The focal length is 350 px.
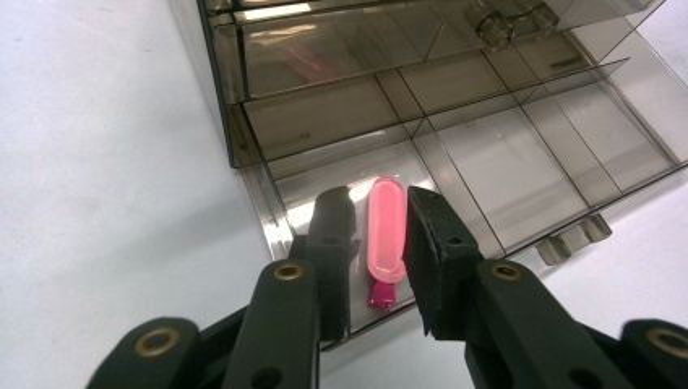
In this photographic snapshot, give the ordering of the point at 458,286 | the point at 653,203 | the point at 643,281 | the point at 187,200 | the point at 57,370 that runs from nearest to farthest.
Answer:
the point at 458,286, the point at 57,370, the point at 187,200, the point at 643,281, the point at 653,203

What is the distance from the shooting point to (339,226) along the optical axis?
8.0 centimetres

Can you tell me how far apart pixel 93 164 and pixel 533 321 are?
15.4cm

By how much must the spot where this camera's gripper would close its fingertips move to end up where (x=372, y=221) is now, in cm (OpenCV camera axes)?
(0.1, 0.3, 2.4)

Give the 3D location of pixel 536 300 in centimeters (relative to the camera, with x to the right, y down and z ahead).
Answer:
(3.3, 1.8, 6.1)

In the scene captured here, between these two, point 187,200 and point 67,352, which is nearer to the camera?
point 67,352

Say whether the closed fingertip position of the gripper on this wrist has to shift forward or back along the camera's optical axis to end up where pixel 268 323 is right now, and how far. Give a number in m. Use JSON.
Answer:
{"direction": "back", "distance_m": 0.057}

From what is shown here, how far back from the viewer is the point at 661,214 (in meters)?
0.181

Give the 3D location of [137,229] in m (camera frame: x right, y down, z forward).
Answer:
(-0.076, 0.013, 0.129)

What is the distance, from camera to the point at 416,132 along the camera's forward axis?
0.169 m

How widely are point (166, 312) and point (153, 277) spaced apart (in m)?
0.013

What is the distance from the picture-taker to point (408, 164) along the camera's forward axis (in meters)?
0.163

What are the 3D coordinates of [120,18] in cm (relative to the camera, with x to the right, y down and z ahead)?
(-10.8, -8.5, 16.9)

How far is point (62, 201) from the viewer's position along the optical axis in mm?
128

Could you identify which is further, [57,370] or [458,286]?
[57,370]

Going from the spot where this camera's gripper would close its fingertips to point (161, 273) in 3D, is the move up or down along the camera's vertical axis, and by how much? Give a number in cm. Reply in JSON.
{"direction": "down", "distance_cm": 2.0}

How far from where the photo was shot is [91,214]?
0.420 feet

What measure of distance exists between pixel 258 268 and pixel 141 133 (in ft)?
0.248

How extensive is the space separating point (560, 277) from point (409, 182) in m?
0.078

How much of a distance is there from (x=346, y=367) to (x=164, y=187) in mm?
96

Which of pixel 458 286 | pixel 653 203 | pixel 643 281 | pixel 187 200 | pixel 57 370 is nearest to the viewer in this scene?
pixel 458 286

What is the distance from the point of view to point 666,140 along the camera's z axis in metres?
0.207

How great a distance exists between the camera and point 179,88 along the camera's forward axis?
0.519ft

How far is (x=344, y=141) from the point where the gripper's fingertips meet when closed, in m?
0.056

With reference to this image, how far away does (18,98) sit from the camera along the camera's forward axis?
5.58 inches

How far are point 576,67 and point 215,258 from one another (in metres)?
0.233

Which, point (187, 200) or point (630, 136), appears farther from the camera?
point (630, 136)
